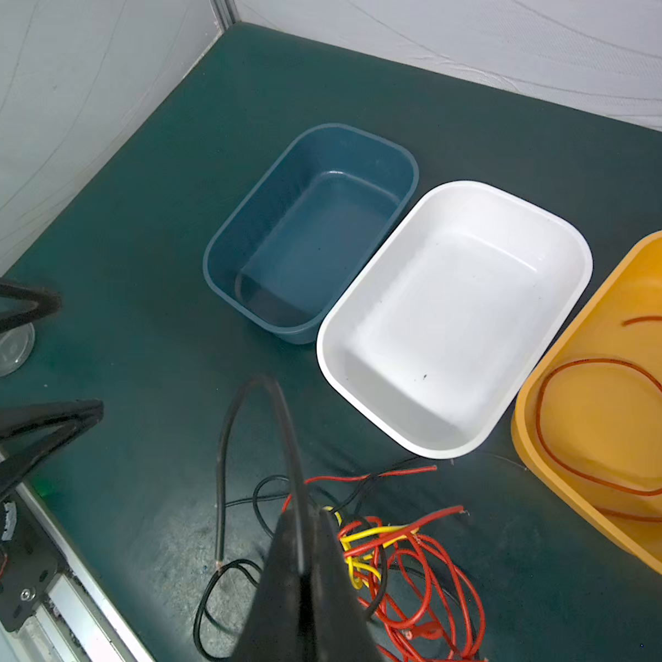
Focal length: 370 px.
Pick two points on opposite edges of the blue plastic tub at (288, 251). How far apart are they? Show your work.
Physical span ~ 24.7 cm
Edges: (245, 315), (371, 134)
Span in pixels = sqrt((371 - 245)**2 + (315 - 134)**2) = 221 px
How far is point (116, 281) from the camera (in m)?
0.517
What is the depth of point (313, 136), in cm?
45.7
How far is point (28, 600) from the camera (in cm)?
36.5
